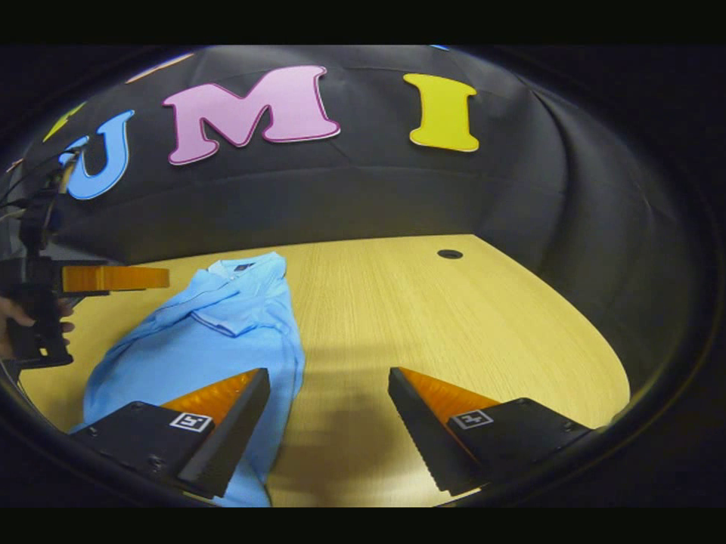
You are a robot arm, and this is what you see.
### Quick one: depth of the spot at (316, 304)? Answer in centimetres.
About 34.2 cm.

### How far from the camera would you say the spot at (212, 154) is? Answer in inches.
I'd estimate 13.8 in.

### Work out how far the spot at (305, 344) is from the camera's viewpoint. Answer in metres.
0.262 m or so.

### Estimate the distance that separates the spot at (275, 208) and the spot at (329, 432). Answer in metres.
Best guess: 0.521 m.

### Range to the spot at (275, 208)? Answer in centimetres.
The depth is 50.3 cm.

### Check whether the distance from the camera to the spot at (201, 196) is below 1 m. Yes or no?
yes

